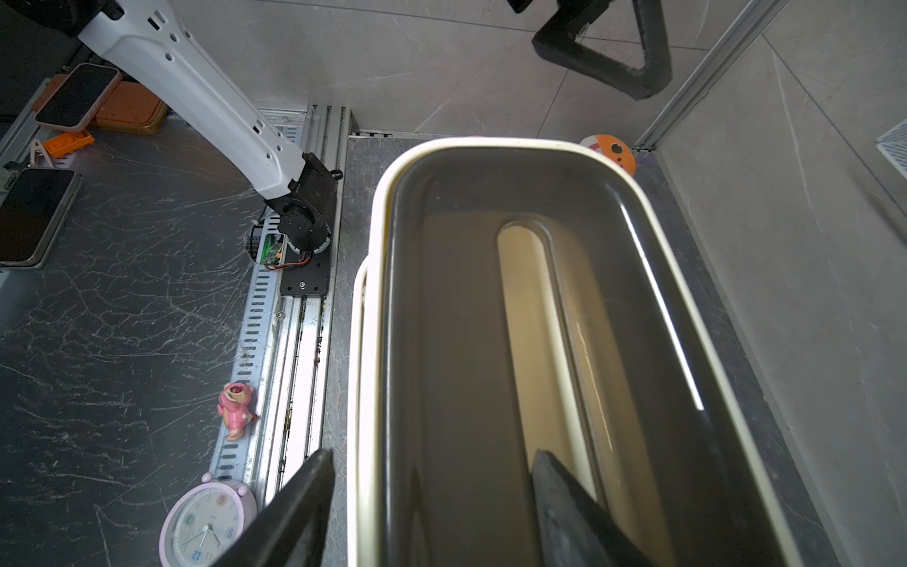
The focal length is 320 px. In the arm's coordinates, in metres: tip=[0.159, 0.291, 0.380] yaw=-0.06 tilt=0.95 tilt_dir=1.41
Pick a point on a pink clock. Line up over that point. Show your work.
Pink clock: pixel (212, 514)
Where the gripper would land: (397, 461)
Gap right in the picture ≈ -0.205 m
Gap up in the picture ≈ -0.051 m
Picture right, in the arm's axes = (cos(yaw), sin(yaw)) = (cos(-0.06), sin(-0.06)) = (0.998, -0.060)
Picture up, in the arm's axes = (-sin(yaw), cos(yaw)) = (0.060, 0.998)
Move = gap right × picture right + gap up × picture up = -0.205 × (0.998, -0.060) + (-0.051) × (0.060, 0.998) = (-0.208, -0.039) m
Goal = tip + move = (0.159, 0.291) + (-0.208, -0.039) = (-0.049, 0.252) m
Length of the move = √((-0.208)² + (-0.039)²) = 0.212 m
Lined up already (within 0.02 m)? 0.212 ≥ 0.02, so no
